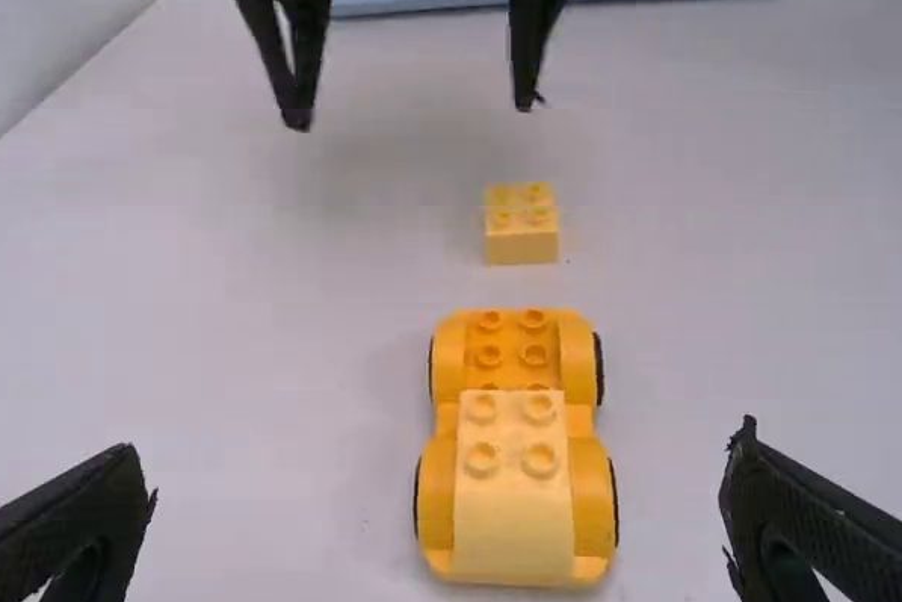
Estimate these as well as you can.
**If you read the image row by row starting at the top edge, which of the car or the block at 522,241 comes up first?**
the block

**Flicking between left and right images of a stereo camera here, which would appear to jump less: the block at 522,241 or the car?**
the block

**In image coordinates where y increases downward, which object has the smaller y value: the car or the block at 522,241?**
the block

